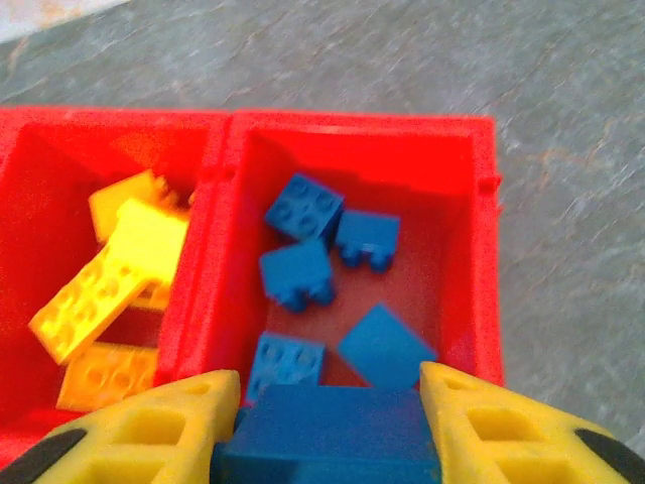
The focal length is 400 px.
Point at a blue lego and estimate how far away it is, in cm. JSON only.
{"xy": [381, 348], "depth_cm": 18.8}
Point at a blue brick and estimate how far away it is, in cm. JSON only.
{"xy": [305, 212], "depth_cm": 20.7}
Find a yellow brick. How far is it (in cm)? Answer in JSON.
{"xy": [108, 373], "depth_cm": 20.6}
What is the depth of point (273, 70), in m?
0.294
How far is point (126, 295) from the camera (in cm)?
20.8
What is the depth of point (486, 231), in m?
0.157
